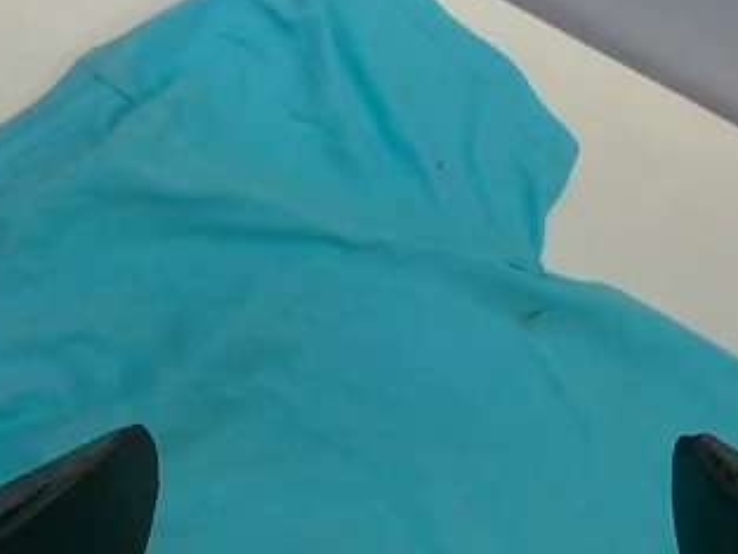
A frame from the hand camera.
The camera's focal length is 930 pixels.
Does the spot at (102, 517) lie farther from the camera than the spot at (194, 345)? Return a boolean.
False

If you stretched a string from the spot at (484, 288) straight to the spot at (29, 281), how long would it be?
18.6 cm.

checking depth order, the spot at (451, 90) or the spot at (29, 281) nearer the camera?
The spot at (29, 281).

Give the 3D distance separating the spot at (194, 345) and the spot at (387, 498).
9.5 cm.

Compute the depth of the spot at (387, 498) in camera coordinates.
35.9 cm.

